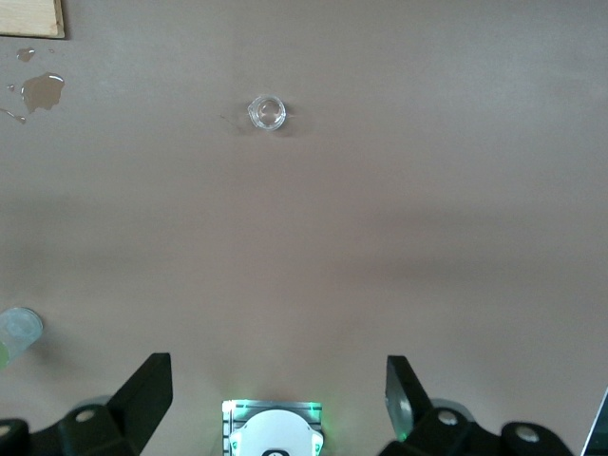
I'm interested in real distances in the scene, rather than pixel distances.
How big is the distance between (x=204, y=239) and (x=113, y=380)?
13.76 inches

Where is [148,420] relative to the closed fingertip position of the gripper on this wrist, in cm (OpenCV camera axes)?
(-4.5, 0.7, -3.5)

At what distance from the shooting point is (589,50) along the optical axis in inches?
21.65

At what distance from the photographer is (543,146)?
1.937 feet

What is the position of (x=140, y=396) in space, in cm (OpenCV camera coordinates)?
(-5.5, 5.5, 12.0)

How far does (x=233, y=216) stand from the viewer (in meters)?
0.611

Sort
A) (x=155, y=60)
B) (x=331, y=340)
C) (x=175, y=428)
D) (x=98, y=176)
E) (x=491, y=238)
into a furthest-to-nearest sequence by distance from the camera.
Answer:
(x=175, y=428), (x=331, y=340), (x=491, y=238), (x=98, y=176), (x=155, y=60)

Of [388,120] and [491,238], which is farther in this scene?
[491,238]

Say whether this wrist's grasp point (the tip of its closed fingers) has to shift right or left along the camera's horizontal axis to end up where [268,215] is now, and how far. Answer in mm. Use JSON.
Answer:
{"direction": "left", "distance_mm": 52}

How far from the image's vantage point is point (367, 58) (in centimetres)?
54.4

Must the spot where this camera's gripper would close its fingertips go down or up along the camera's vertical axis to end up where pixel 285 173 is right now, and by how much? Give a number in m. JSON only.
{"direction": "up", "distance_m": 0.151}

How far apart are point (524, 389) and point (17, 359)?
0.989m

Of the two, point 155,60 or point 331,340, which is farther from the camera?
point 331,340

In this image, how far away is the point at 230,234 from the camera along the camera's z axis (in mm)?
621

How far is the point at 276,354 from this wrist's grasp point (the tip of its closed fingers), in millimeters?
562

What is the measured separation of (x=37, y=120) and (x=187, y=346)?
449mm

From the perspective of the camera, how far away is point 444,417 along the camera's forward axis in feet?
0.344

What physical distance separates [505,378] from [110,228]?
794 mm

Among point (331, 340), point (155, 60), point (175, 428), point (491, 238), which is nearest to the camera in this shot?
point (155, 60)

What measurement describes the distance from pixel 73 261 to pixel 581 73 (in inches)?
34.60

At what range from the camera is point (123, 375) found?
70.2 centimetres

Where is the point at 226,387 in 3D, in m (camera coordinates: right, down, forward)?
(-0.156, 0.307, 0.715)

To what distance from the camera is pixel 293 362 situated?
0.702 metres

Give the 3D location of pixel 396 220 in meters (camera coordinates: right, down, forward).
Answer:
(0.152, -0.015, 0.621)

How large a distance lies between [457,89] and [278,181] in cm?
31.1

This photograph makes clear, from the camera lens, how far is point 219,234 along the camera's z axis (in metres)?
0.620

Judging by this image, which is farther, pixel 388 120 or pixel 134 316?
pixel 134 316
